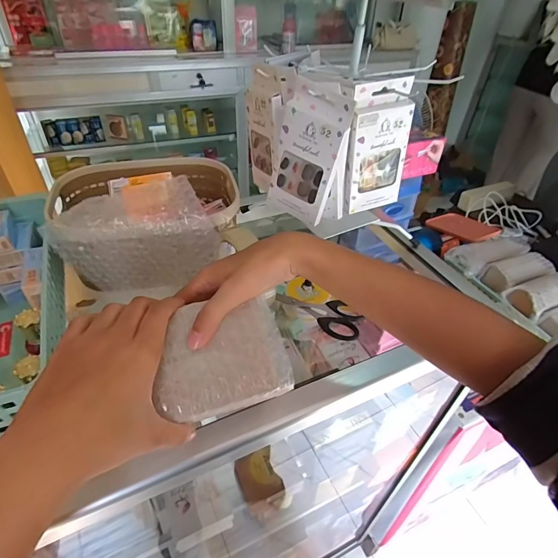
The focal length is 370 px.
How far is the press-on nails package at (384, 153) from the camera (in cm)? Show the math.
Opposite edges: (385, 78), (374, 208)
Real span ~ 14.5 cm
Span in the image = sqrt((385 - 374)**2 + (208 - 78)**2) = 130 px
Distance = focal length * real span / span in the image = 370 * 14.5 / 130 = 41.3 cm
